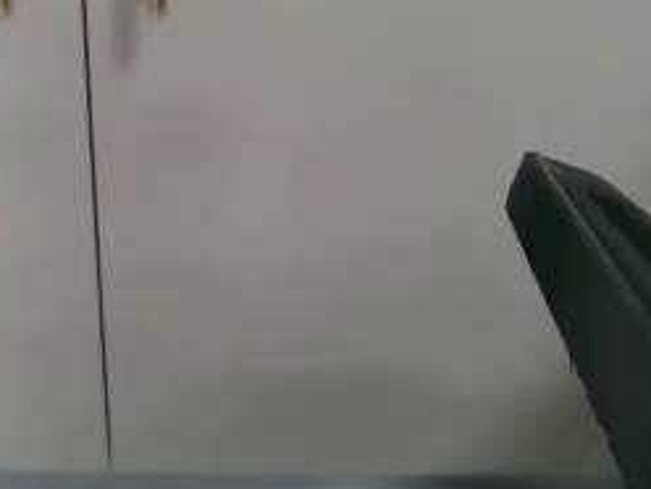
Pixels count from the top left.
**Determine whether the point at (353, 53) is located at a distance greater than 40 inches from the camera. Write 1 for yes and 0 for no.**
0

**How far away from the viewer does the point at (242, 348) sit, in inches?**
around 25.8 inches

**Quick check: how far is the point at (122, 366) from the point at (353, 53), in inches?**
around 12.1 inches

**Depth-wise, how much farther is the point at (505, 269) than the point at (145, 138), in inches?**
around 5.1 inches

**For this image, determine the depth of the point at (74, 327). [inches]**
around 24.1 inches

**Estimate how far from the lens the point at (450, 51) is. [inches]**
around 19.9 inches

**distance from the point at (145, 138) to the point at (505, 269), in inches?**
around 10.8 inches

